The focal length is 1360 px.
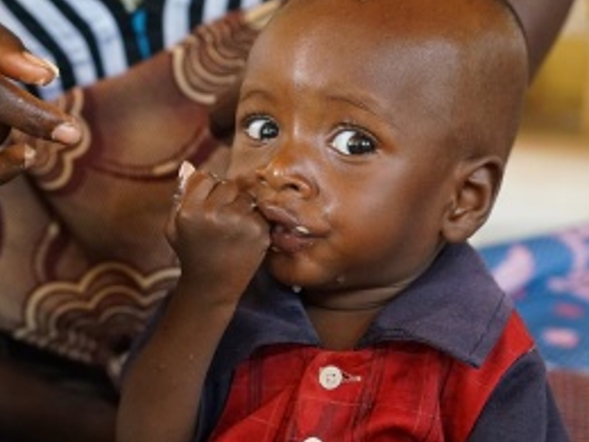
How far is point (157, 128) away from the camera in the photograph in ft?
3.81

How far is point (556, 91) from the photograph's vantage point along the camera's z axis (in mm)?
6006

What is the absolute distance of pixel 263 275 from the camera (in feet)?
2.77

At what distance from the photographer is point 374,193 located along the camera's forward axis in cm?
77

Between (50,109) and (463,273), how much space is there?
266 millimetres

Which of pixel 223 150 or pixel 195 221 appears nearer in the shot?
pixel 195 221

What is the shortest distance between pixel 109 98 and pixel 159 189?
3.5 inches

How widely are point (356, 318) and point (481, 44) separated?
0.60ft

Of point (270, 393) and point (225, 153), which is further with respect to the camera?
point (225, 153)

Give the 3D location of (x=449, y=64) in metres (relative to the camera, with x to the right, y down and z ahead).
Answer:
(0.09, -0.09, 0.77)

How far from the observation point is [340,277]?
79cm

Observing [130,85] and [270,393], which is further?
[130,85]

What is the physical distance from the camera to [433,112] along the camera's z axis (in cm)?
77

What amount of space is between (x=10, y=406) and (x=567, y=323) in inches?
29.9

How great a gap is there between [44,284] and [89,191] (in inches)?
3.7

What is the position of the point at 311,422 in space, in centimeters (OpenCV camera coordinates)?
(1, 12, 80)

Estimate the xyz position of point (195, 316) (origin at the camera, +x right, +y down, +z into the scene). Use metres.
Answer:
(-0.06, 0.05, 0.77)

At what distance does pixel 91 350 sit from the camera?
1.18 metres

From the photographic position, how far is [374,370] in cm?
81

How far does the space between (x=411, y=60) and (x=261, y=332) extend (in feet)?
0.61

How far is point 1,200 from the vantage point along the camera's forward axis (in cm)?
114
